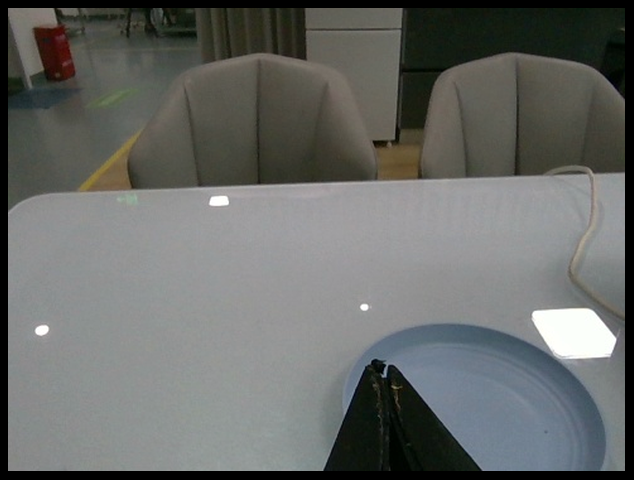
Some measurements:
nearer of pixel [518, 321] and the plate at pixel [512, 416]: The plate at pixel [512, 416]
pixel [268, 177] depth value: 42.6 inches
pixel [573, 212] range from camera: 29.5 inches
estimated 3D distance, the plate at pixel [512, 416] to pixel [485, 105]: 29.9 inches
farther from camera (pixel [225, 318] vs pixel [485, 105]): Pixel [485, 105]
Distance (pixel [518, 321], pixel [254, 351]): 10.7 inches
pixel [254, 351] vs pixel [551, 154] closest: Pixel [254, 351]
